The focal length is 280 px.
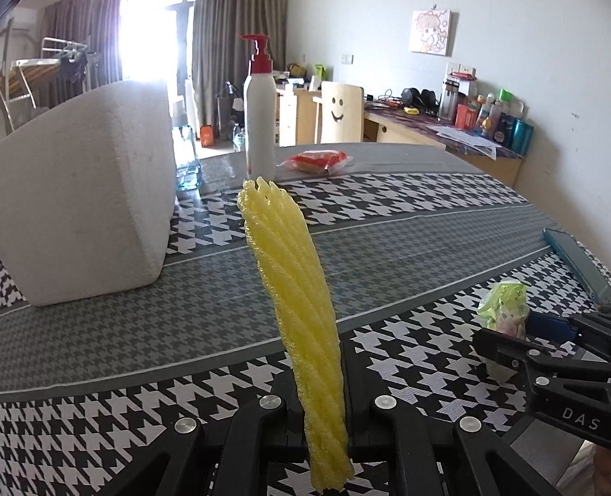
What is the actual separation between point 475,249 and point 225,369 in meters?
0.27

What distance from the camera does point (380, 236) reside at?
0.27m

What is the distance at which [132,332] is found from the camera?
167 mm

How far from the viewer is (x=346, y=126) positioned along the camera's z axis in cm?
110.2

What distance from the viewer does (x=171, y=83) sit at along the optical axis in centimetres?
283.8

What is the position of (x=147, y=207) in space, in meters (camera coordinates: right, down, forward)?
(-0.126, -0.035, 0.193)

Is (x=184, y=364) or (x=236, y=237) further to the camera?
(x=236, y=237)

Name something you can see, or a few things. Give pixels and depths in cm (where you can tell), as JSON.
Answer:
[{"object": "yellow foam net sleeve", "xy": [295, 311]}, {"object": "white pump bottle", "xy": [259, 122], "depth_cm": 30.1}, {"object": "pack", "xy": [504, 308], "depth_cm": 14.7}, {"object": "red packet", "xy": [318, 160], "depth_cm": 37.8}, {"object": "white foam box", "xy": [82, 189]}]

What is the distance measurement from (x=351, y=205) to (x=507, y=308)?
0.685ft

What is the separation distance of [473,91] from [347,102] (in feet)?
2.06

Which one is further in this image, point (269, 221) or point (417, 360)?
point (417, 360)

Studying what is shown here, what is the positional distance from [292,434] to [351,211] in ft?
0.87

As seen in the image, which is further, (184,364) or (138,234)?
(138,234)

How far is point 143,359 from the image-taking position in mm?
151

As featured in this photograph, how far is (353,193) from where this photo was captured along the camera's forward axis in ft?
1.13

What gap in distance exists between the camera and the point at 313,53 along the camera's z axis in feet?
7.75

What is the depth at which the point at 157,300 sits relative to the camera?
0.634ft

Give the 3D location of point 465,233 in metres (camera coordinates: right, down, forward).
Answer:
(0.186, -0.021, 0.285)
